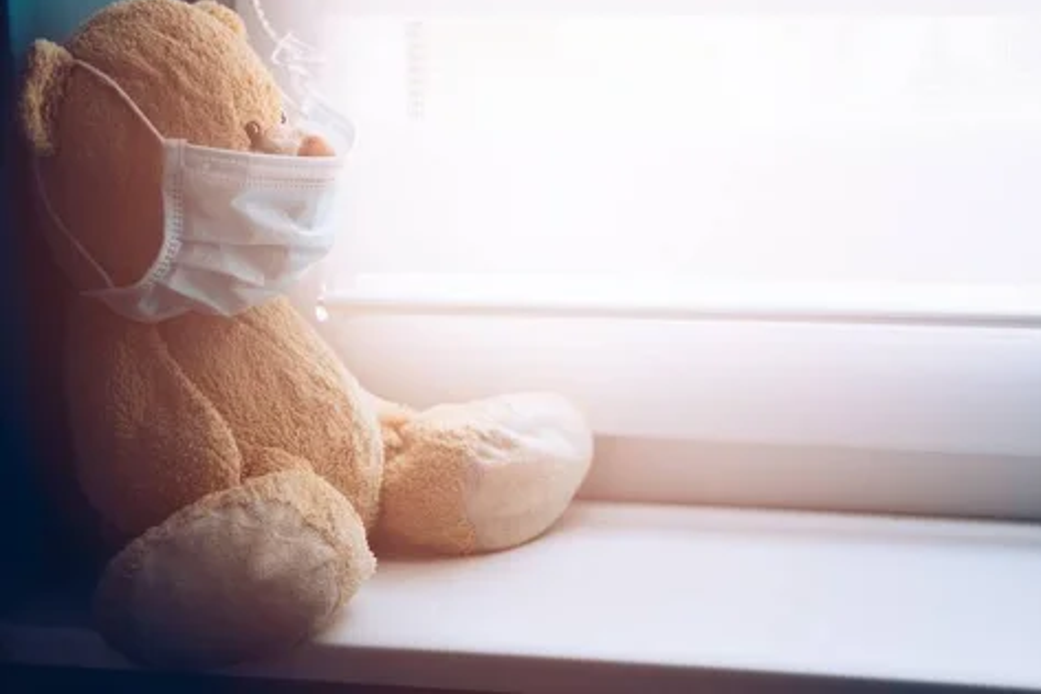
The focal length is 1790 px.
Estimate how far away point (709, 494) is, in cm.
117.4
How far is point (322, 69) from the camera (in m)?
1.128
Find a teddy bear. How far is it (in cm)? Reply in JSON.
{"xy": [236, 366], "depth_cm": 97.4}
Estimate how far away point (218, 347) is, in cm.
97.4
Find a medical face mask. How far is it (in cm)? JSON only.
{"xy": [225, 223], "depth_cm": 93.5}
